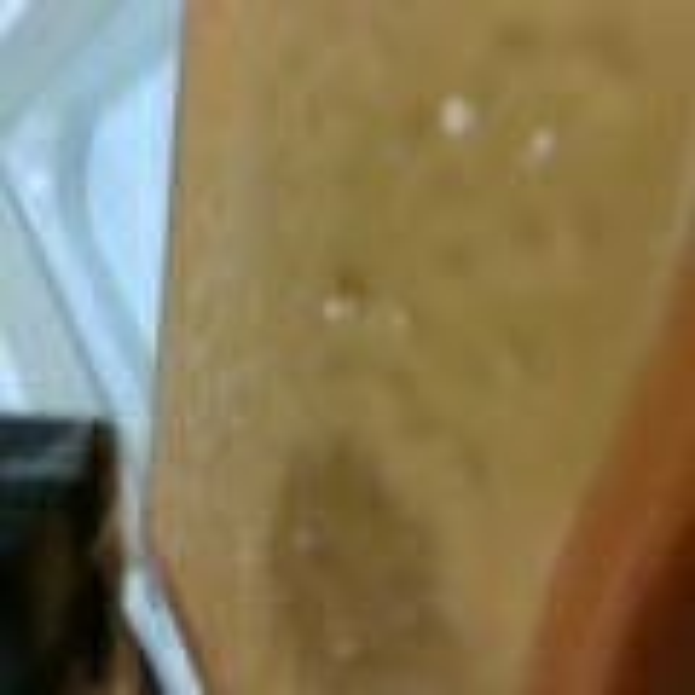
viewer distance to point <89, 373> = 0.13 m.
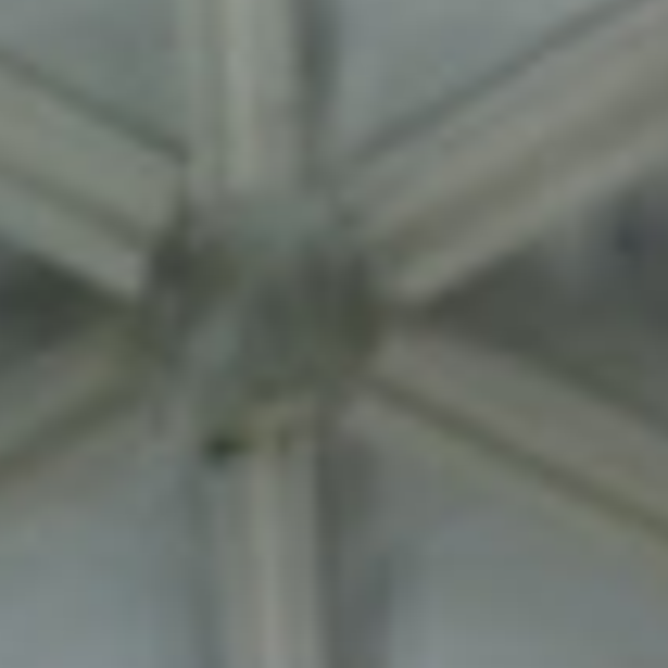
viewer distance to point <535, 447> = 0.14 m.
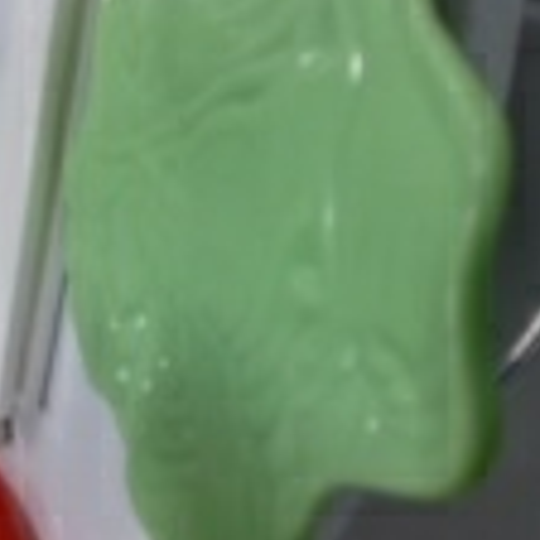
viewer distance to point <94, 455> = 0.11 m.
